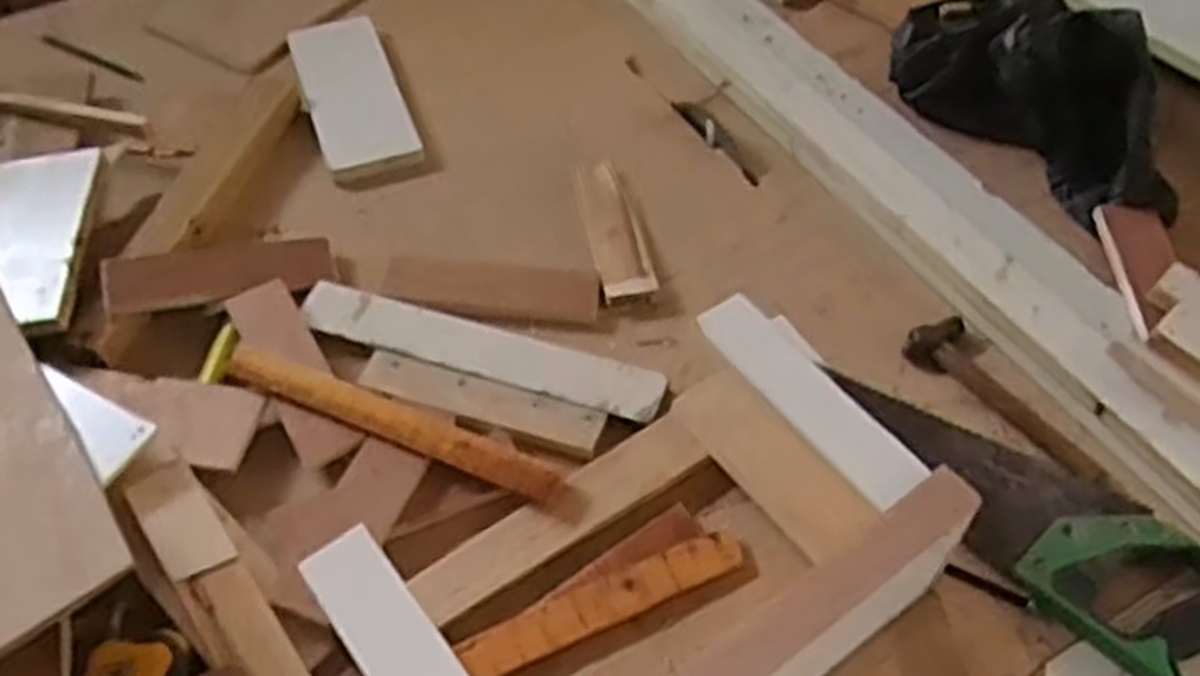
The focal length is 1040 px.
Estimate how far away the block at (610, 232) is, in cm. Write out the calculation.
Opposite edges: (595, 163), (633, 296)
True size ≈ 13.2 cm
Size in pixels = √((633 − 595)² + (296 − 163)²) = 138 px
Depth = focal length × true size ÷ size in pixels = 1040 × 13.2 ÷ 138 = 99.5 cm
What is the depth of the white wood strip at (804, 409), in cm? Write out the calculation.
Opposite edges: (718, 303), (907, 492)
True size ≈ 18.5 cm
Size in pixels = √((907 − 718)² + (492 − 303)²) = 267 px
Depth = focal length × true size ÷ size in pixels = 1040 × 18.5 ÷ 267 = 72.1 cm
